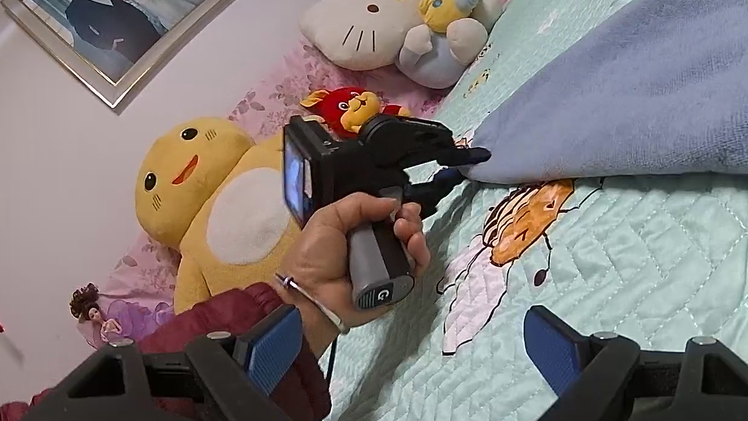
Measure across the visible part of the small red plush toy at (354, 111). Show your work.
Physical size ≈ 25.7 cm
Opposite edges: (317, 115), (403, 107)
Size in pixels = √((403 − 317)² + (115 − 107)²) = 86 px
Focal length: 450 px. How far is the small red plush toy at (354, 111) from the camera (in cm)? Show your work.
Distance = focal length × physical size / size in pixels = 450 × 25.7 / 86 = 134.5 cm
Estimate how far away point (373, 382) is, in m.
0.326
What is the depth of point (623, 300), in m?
0.145
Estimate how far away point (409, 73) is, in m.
1.381
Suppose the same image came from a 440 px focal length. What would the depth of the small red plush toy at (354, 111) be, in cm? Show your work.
Distance = focal length × physical size / size in pixels = 440 × 25.7 / 86 = 131.5 cm
